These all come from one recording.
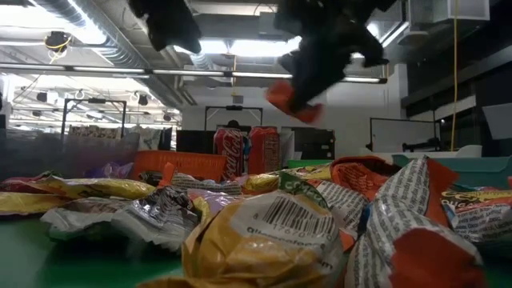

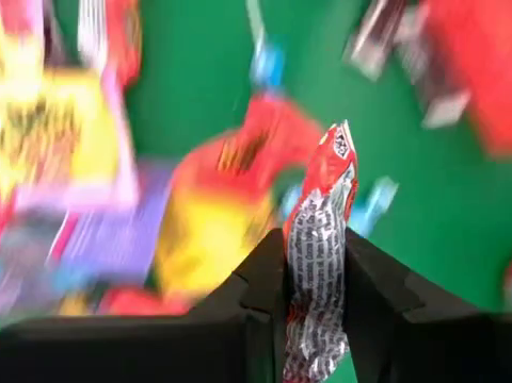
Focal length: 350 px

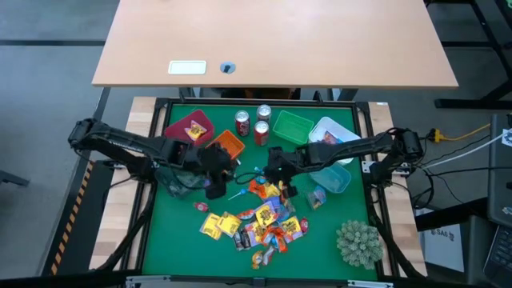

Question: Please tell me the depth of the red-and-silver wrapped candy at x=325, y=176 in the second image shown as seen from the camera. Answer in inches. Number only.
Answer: 3.4

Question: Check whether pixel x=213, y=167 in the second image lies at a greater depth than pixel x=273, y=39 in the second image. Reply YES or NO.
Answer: NO

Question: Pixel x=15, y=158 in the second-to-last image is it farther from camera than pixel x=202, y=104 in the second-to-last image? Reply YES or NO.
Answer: NO

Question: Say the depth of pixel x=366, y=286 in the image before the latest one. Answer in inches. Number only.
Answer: 2.9

